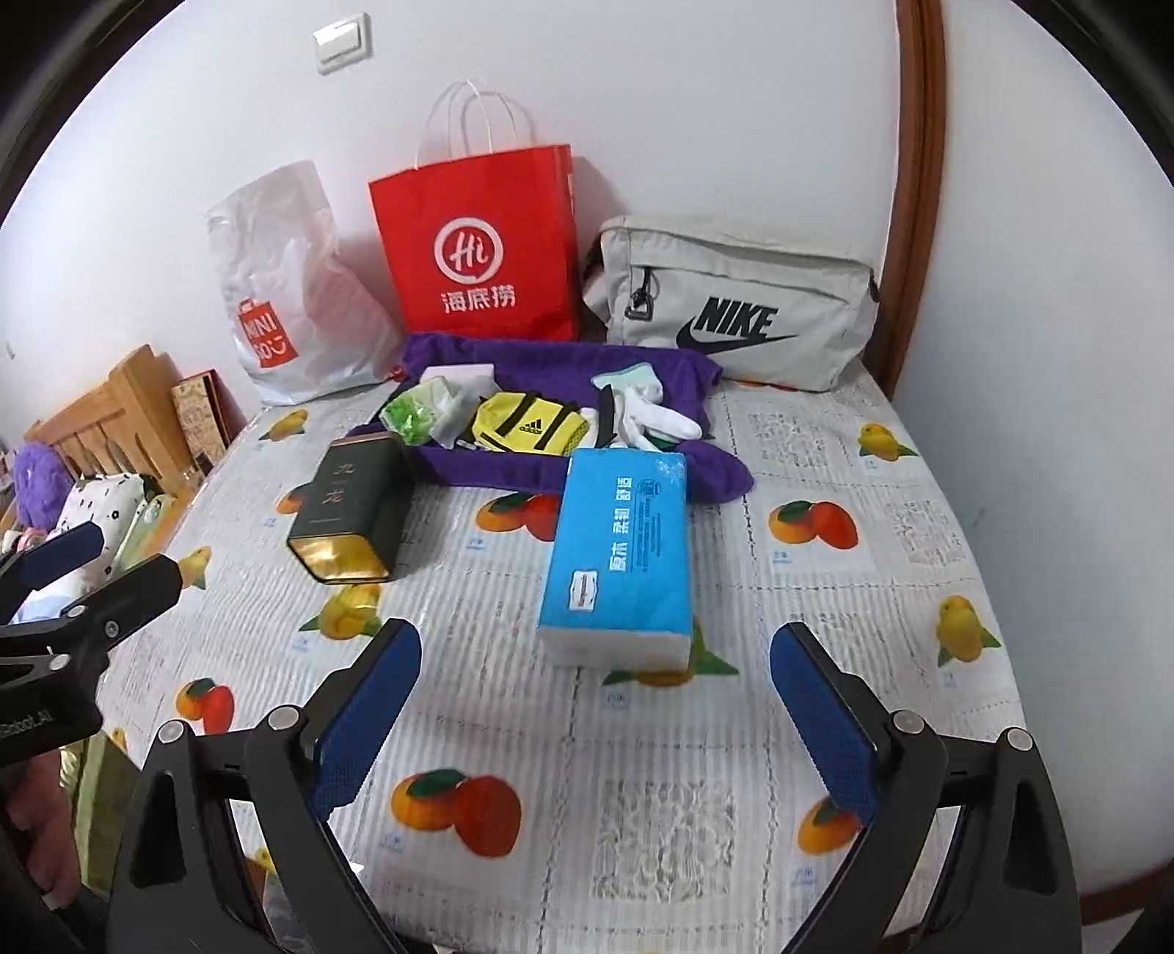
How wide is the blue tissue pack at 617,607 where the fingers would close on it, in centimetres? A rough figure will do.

Approximately 8cm

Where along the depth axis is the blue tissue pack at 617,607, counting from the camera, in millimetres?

Approximately 250mm

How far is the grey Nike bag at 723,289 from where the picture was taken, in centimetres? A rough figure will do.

Approximately 45cm

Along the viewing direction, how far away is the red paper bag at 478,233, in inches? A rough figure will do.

Approximately 18in

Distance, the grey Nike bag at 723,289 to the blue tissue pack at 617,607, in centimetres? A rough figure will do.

Approximately 38cm

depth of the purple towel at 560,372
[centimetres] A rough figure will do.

Approximately 53cm

